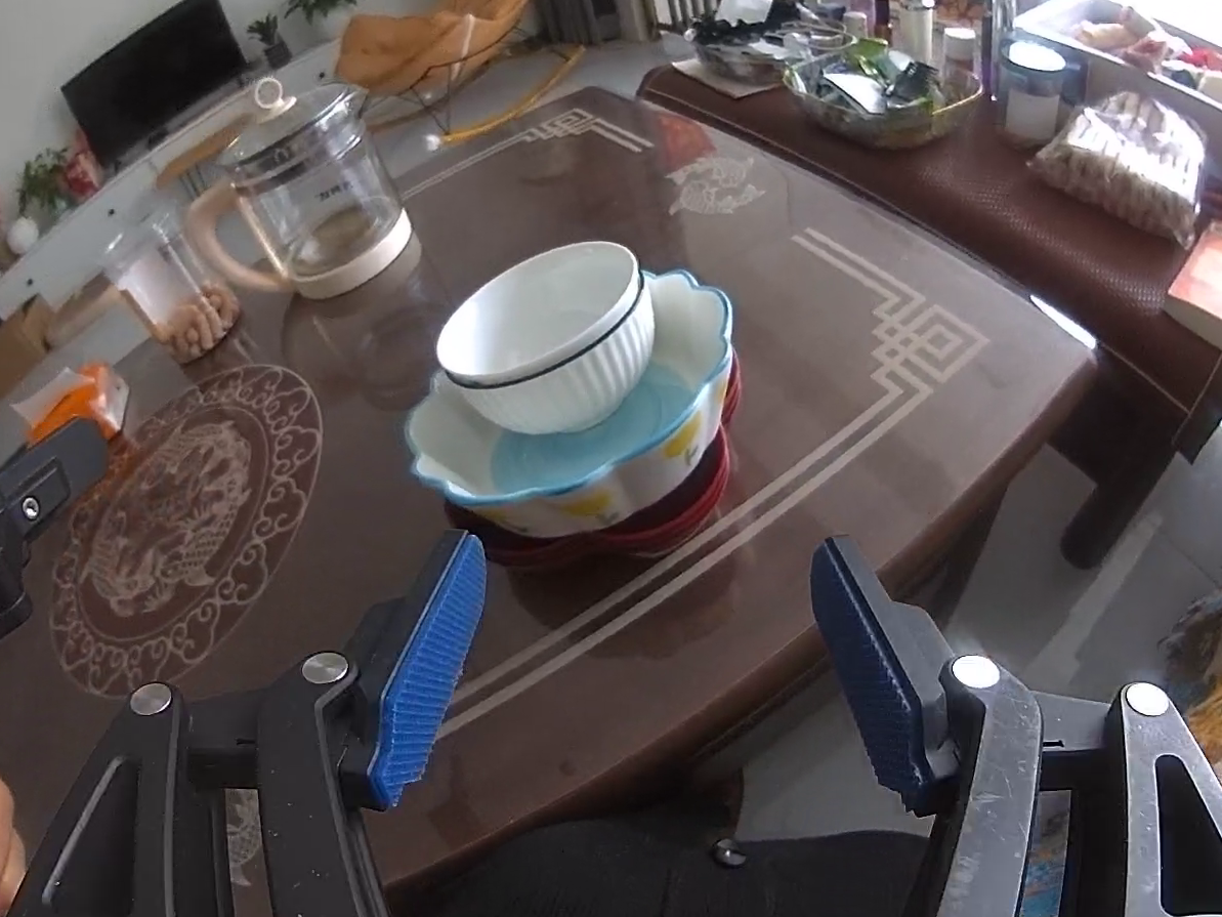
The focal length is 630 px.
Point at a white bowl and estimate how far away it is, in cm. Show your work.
Location: (543, 323)
Edges: (468, 402), (644, 284)
Apparent size = √((644 − 468)² + (402 − 284)²) = 212 px
Physical size ≈ 10.2 cm
Depth = focal length × physical size / apparent size = 630 × 10.2 / 212 = 30.3 cm
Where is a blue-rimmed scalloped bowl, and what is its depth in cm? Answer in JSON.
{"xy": [537, 498], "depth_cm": 24.8}
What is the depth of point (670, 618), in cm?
30.9
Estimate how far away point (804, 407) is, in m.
0.382
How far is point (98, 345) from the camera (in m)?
1.828
